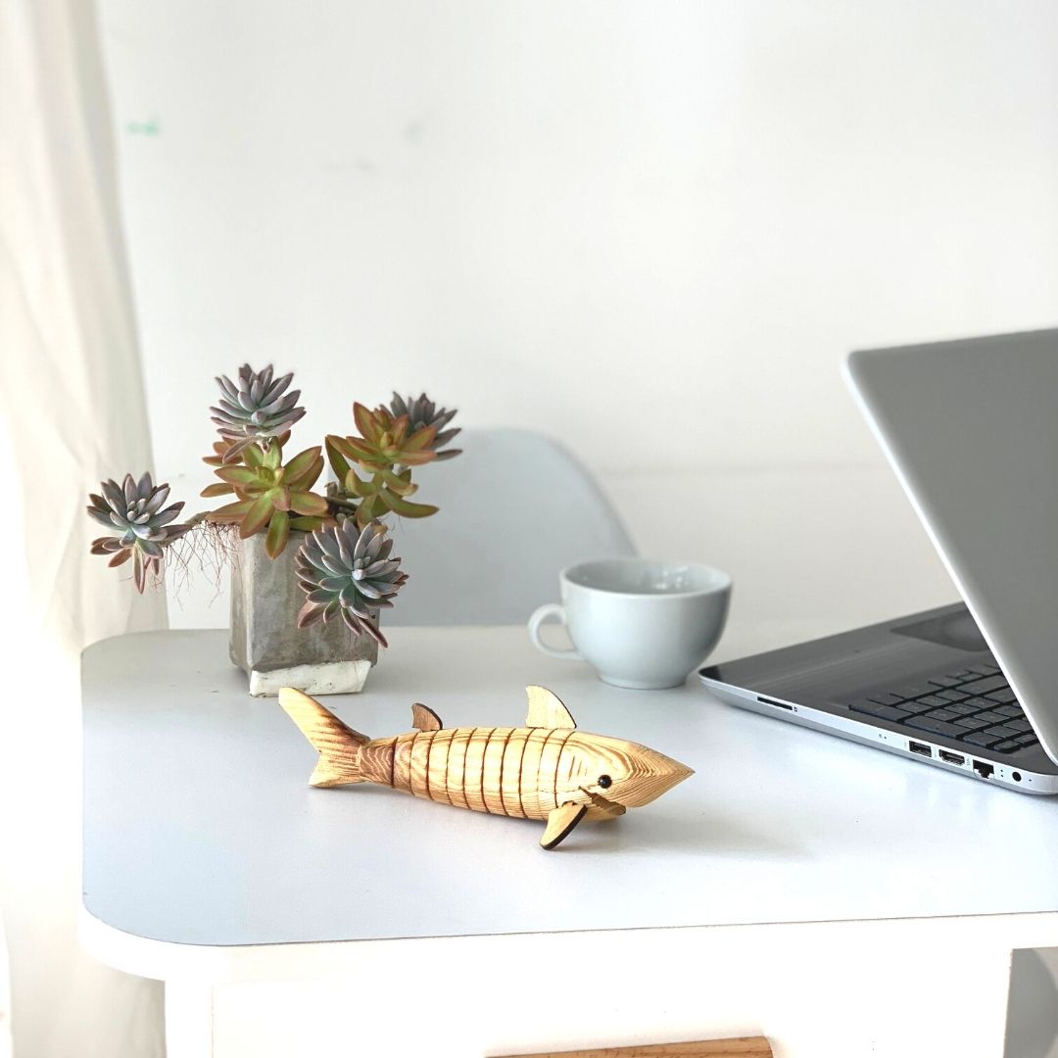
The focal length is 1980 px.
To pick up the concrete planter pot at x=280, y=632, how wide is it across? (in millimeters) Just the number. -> 68
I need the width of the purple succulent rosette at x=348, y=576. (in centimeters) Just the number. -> 6.8
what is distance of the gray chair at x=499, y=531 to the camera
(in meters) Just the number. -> 1.798
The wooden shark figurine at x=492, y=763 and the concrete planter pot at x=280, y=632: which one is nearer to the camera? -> wooden shark figurine
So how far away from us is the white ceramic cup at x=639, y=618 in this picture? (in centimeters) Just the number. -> 127.9
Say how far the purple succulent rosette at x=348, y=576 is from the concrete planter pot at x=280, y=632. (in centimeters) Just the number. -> 8.6
